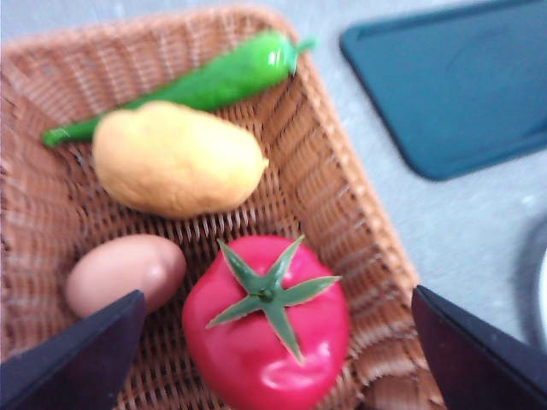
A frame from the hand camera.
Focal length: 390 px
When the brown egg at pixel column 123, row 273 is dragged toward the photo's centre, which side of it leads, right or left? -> right
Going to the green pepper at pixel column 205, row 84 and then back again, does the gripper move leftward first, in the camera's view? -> yes
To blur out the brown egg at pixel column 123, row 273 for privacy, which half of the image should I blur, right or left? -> left
